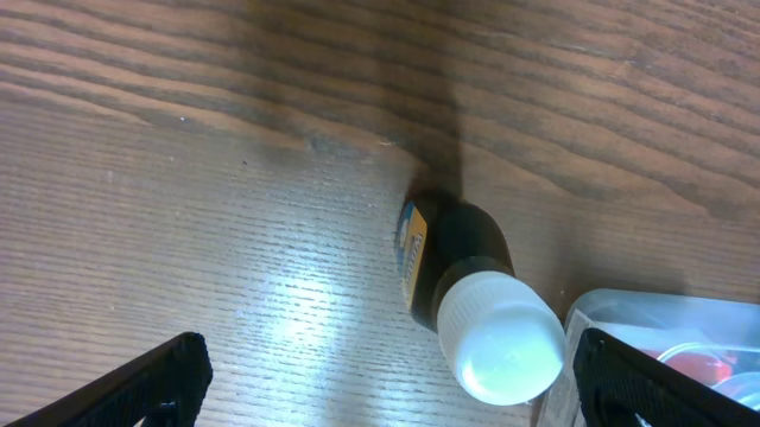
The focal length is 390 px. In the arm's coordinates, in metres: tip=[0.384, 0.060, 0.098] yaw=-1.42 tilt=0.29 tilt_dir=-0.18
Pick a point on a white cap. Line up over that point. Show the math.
White cap: pixel (500, 327)
Where the gripper would land: (362, 240)
Offset right in the picture ≈ 0.029 m
Offset up in the picture ≈ 0.007 m, ignoring height (the point only appears below the landing spot because of the viewpoint)
Picture right, in the arm's axes = (cos(yaw), sin(yaw)) = (cos(-1.42), sin(-1.42)) = (0.150, -0.989)
Picture up, in the arm's axes = (-sin(yaw), cos(yaw)) = (0.989, 0.150)
Move = offset right * picture right + offset up * picture up = 0.029 * (0.150, -0.989) + 0.007 * (0.989, 0.150) = (0.011, -0.028) m
Target = tip + move = (0.384, 0.060) + (0.011, -0.028) = (0.395, 0.032) m
Distance to move = sqrt(0.011^2 + (-0.028)^2) = 0.030 m
Lined up already (within 0.02 m)? 0.030 >= 0.02, so no
